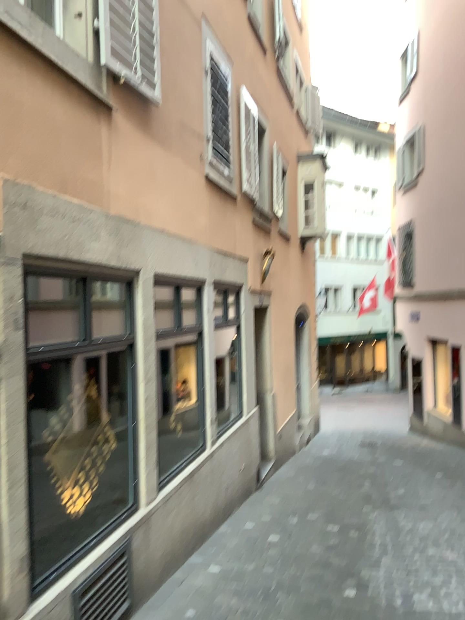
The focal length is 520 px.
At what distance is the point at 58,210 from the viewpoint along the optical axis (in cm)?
271

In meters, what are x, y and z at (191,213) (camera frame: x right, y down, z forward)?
(-0.38, -0.85, 4.64)

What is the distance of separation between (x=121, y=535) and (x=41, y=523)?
759 mm

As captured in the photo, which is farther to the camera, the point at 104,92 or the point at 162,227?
the point at 162,227

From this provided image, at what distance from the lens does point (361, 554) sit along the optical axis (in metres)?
4.40

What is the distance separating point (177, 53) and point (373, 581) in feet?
15.0

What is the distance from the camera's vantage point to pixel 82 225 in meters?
2.96

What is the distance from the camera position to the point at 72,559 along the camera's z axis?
2801 mm

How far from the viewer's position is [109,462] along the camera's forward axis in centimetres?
338

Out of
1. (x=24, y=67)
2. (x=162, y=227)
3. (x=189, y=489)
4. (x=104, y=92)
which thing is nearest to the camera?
(x=24, y=67)

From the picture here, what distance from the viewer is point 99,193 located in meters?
3.15

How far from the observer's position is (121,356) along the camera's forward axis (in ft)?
11.7

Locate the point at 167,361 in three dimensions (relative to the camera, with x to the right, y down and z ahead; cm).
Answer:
(-56, 44, 435)

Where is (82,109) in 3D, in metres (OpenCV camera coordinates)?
(-0.86, -1.14, 2.96)

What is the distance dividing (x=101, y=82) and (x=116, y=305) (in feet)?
4.70

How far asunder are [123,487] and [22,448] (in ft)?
4.40

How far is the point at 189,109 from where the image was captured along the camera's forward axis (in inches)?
185

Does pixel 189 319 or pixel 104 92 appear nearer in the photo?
pixel 104 92

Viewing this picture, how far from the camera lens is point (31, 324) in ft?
8.91

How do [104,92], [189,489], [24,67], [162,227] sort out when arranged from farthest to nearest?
[189,489] > [162,227] > [104,92] > [24,67]

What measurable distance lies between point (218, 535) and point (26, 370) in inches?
118

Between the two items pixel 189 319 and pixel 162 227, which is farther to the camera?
pixel 189 319

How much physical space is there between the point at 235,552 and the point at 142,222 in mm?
2863
